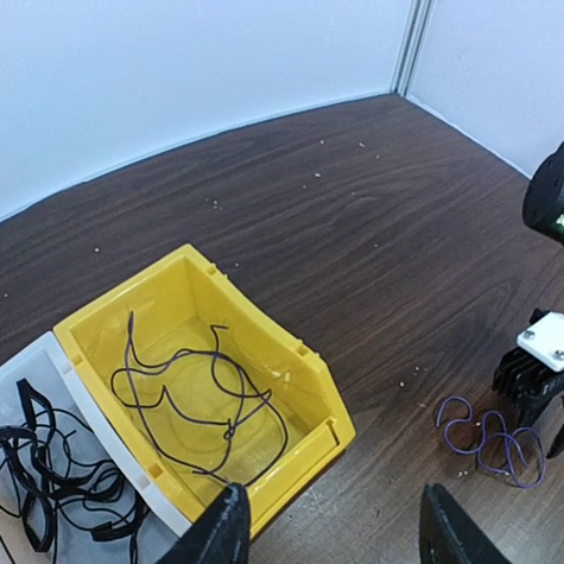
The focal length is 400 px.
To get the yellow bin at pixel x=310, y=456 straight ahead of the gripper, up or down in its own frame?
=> Down.
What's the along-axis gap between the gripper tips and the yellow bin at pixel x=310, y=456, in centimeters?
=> 11.6 centimeters.
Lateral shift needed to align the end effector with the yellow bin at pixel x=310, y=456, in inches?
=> Left 0.6 inches.
